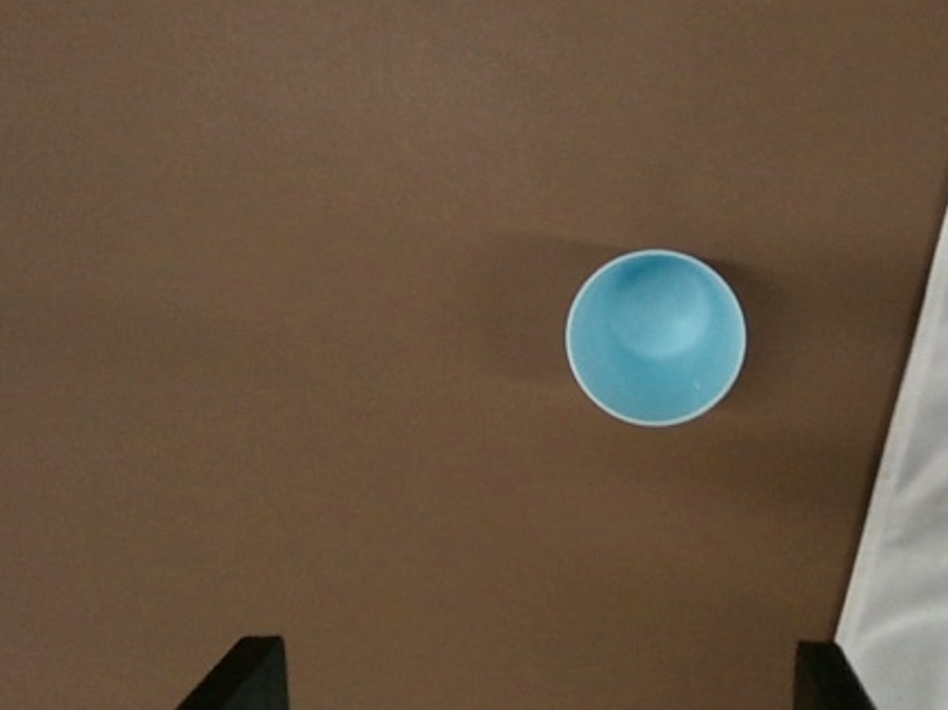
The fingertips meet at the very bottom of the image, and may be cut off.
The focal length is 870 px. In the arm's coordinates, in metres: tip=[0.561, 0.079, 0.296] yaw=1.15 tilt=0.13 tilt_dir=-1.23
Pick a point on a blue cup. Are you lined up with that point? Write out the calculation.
Blue cup: at (653, 339)
Spot straight below the gripper: (618, 410)
Gap right in the picture ≈ 0.014 m
Gap up in the picture ≈ 0.025 m
Picture right, in the arm's axes = (cos(yaw), sin(yaw)) = (cos(1.15), sin(1.15)) = (0.408, 0.913)
Picture up, in the arm's axes = (-sin(yaw), cos(yaw)) = (-0.913, 0.408)
Move = gap right × picture right + gap up × picture up = 0.014 × (0.408, 0.913) + 0.025 × (-0.913, 0.408) = (-0.017, 0.023) m
Goal = tip + move = (0.561, 0.079) + (-0.017, 0.023) = (0.544, 0.102) m
Length of the move = √((-0.017)² + 0.023²) = 0.029 m
Lined up (within 0.02 m)? 0.029 ≥ 0.02, so no
